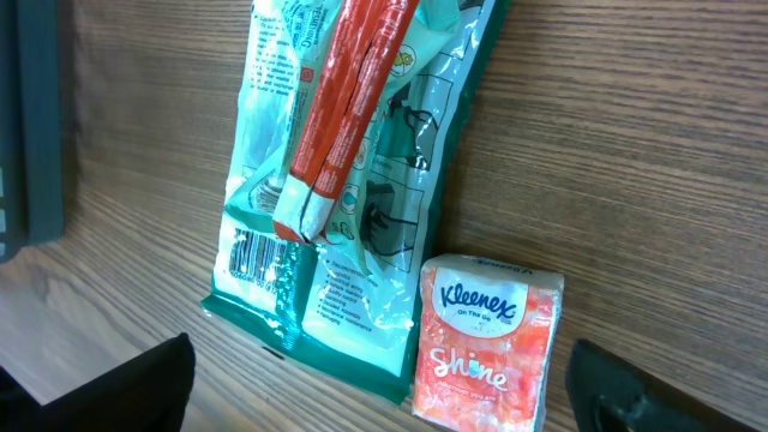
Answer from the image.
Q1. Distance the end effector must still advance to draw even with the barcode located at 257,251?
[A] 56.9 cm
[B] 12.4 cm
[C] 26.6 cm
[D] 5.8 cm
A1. [B]

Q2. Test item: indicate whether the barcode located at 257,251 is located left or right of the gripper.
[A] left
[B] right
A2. [A]

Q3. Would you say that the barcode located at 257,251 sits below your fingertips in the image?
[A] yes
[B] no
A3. [B]

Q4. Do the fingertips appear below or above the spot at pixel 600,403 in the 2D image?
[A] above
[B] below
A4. [A]

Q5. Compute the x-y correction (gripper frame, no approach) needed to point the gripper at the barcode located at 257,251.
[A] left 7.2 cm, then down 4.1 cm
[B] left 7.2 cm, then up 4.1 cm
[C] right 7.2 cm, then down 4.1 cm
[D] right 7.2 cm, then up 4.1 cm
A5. [A]

